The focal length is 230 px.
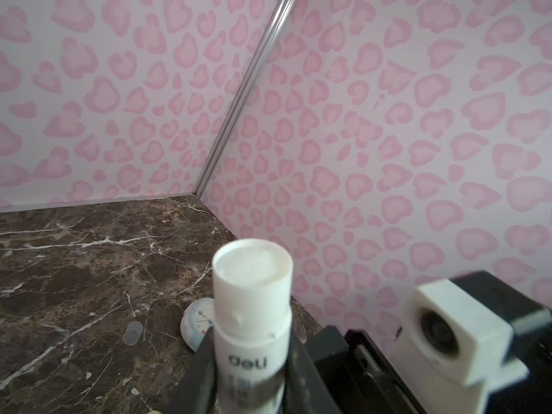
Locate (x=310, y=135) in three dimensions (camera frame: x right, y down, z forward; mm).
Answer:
(100, -205, 723)

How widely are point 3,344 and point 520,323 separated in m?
0.501

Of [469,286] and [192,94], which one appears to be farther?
[192,94]

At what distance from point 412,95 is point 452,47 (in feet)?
0.365

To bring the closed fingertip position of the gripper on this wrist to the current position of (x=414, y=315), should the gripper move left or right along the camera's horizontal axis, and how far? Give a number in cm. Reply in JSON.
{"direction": "right", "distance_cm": 8.4}

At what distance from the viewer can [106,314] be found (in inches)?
14.46

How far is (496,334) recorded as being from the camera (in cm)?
10.4

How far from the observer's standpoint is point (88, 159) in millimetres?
497

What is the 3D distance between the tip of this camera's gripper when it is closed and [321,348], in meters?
0.092

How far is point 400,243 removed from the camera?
0.659 m

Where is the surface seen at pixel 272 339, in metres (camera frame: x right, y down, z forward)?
(-0.001, 0.036, 0.068)

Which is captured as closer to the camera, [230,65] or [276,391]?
[276,391]

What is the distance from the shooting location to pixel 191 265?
1.870ft

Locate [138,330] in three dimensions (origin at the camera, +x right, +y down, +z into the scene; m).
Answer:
(-0.232, 0.195, 0.367)

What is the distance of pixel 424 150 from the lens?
62.1cm

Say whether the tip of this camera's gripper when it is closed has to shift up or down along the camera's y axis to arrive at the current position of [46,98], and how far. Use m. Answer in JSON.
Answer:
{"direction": "up", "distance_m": 0.238}

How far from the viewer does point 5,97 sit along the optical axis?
1.098ft

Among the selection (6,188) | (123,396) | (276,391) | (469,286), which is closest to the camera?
(276,391)

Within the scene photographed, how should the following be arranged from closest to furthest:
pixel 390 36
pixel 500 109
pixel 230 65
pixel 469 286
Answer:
pixel 469 286
pixel 500 109
pixel 390 36
pixel 230 65

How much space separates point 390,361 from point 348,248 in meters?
0.554

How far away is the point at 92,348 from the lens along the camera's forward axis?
32.1cm

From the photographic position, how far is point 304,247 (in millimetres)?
763

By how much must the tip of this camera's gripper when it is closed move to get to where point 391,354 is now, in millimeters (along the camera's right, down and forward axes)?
(91, 44, 78)

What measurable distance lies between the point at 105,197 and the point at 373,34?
823 mm

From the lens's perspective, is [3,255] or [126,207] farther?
[126,207]

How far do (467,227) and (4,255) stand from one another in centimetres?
93.8

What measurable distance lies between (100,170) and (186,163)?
0.273 metres
